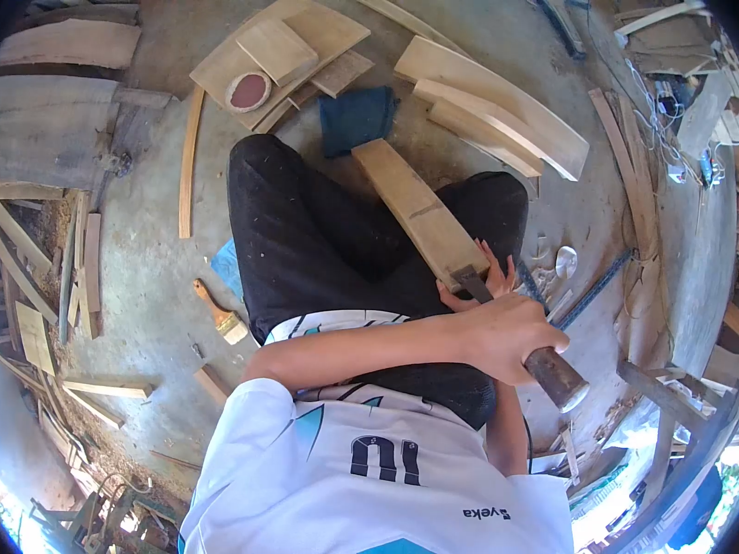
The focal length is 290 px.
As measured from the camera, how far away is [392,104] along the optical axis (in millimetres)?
558

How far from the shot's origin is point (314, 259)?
0.43 meters

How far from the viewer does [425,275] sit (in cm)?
46.4

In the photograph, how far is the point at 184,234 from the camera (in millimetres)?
584

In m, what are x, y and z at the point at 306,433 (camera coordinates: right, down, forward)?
(-0.075, 0.189, 0.301)

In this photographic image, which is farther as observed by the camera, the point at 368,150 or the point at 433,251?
the point at 368,150

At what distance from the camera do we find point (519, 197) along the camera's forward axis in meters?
0.48

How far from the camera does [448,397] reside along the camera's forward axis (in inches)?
12.46

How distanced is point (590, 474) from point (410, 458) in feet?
5.36

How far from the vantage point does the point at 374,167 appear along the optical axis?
1.676ft

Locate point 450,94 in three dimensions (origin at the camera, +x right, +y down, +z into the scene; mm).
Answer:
(168, -381, 488)

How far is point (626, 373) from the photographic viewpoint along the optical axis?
0.79m

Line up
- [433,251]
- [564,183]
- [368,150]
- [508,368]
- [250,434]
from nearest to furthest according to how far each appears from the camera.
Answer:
1. [250,434]
2. [508,368]
3. [433,251]
4. [368,150]
5. [564,183]

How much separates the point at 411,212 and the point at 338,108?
0.946 ft

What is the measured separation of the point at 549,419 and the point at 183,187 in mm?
1378

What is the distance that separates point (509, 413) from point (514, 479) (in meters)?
0.11

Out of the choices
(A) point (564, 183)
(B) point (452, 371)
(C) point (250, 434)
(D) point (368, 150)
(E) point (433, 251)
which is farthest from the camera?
(A) point (564, 183)

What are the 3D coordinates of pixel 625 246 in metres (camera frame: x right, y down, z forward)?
(0.866, -0.108, 0.669)

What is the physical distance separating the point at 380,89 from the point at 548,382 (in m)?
0.63

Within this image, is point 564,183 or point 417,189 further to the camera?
point 564,183

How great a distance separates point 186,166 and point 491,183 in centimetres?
68.0

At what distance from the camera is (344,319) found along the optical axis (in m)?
0.39

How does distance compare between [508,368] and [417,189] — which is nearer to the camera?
[508,368]
